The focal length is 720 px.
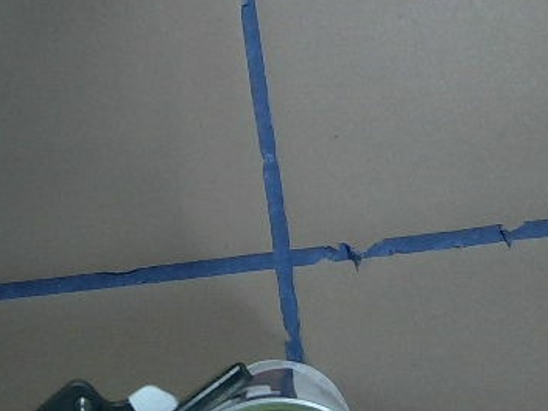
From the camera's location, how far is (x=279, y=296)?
424 mm

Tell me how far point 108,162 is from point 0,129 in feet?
0.24

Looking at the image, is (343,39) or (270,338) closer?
(270,338)

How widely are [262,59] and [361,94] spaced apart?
0.212ft

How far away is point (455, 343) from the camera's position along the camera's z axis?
0.42 metres

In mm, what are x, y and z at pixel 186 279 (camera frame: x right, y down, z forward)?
(-53, 44, 427)

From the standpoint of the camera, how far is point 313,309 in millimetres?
422

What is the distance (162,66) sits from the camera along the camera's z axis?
44.9 cm

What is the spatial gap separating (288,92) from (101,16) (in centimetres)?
13.1

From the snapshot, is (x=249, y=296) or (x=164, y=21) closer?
(x=249, y=296)

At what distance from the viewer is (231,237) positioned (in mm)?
430

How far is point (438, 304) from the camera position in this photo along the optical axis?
1.379ft

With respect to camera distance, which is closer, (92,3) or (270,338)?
(270,338)

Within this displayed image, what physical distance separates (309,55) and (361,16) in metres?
0.04

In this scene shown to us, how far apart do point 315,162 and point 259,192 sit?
0.04 meters

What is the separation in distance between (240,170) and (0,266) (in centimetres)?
15.9

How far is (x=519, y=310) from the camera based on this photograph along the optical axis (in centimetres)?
41.8

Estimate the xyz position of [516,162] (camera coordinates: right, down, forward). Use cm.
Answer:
(14.0, -2.5, 43.2)

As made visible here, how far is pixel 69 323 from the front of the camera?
42.5cm

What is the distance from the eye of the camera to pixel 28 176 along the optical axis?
17.35 inches

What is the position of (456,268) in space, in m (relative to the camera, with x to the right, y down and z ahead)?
(0.104, 0.036, 0.423)
